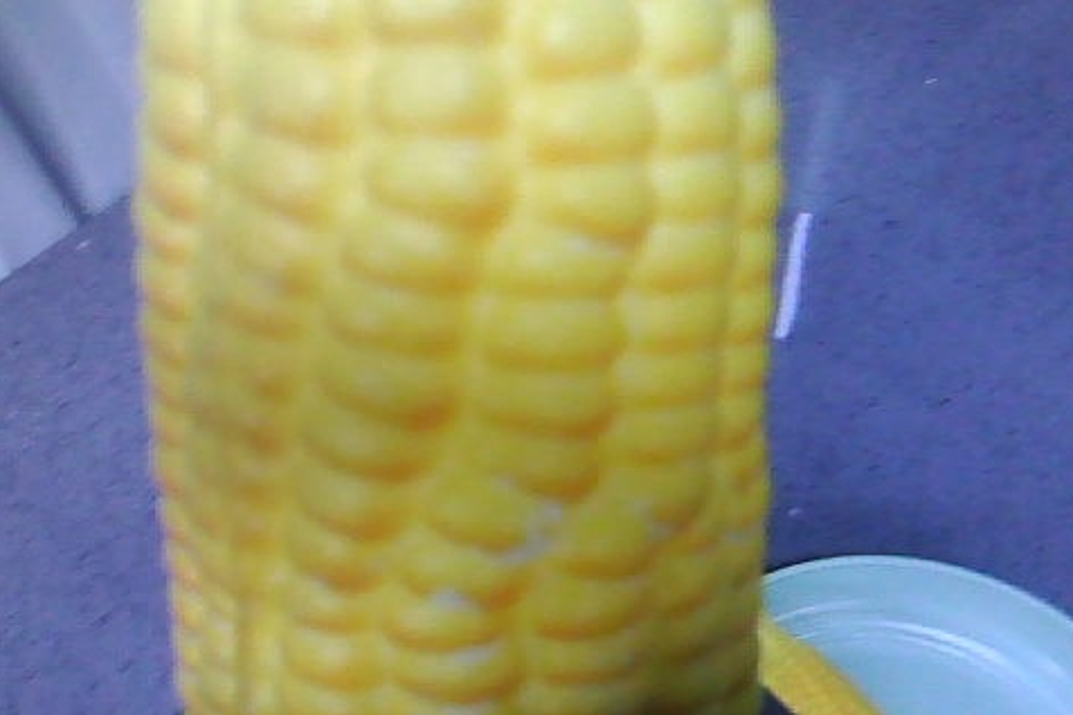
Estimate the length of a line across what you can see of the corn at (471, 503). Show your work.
True span ≈ 4.6 cm
Edge pixels: (163, 503), (765, 503)
Span in pixels = 765 - 163 = 602 px
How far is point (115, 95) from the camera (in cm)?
53.0
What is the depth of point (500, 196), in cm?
6.8
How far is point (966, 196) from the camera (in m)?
0.492
